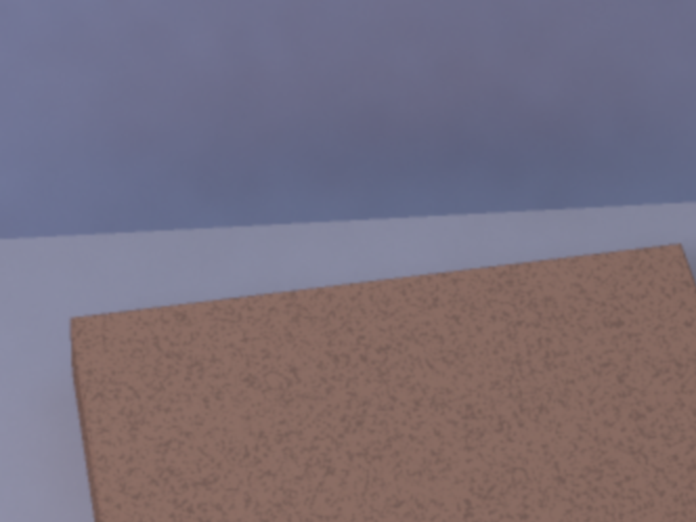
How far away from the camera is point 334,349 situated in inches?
17.35

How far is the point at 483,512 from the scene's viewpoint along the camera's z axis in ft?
1.382

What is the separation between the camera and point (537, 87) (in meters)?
0.457

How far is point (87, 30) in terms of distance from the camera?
42.4 centimetres

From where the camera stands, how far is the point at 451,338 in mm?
445
